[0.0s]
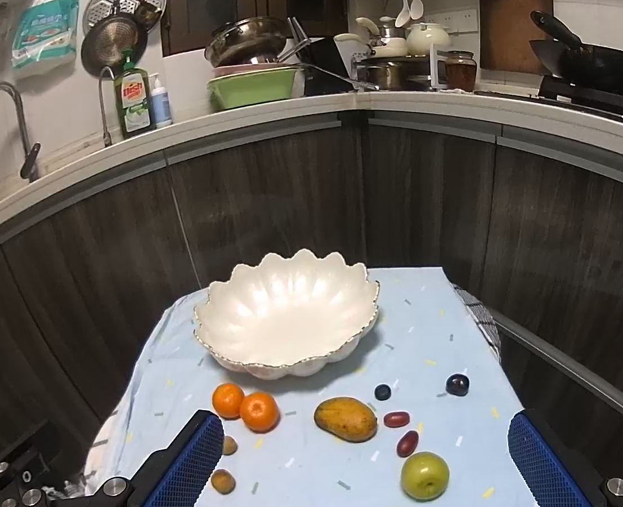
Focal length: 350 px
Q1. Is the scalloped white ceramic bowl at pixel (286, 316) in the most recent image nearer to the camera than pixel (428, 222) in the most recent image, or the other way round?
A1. Going with the scalloped white ceramic bowl at pixel (286, 316) in the most recent image.

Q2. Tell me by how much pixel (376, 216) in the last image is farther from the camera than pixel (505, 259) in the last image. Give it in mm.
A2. By about 323 mm.

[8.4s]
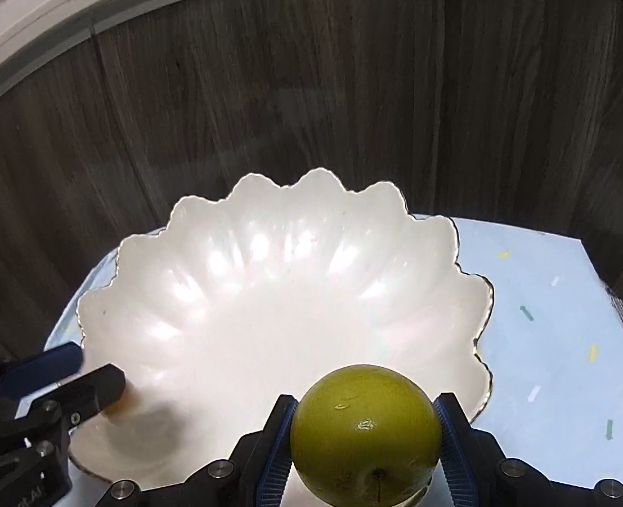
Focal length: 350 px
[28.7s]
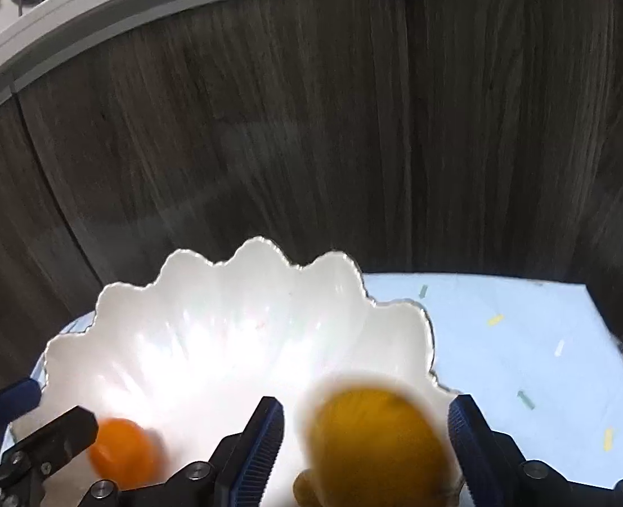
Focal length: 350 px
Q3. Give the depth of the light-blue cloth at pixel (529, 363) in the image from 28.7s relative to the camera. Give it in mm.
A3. 191 mm or so.

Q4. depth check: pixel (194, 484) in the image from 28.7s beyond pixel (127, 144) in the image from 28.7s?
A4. no

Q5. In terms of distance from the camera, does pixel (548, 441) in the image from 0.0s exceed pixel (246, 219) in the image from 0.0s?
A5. no

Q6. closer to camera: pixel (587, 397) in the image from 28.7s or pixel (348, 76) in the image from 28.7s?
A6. Pixel (587, 397) in the image from 28.7s is closer to the camera.

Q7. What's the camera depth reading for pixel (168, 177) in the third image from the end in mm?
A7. Looks like 639 mm.

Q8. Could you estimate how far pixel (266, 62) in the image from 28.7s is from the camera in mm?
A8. 336 mm.

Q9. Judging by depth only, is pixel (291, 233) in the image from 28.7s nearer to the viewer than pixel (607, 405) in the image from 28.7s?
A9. no

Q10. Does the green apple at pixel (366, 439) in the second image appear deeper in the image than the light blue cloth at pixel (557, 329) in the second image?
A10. no

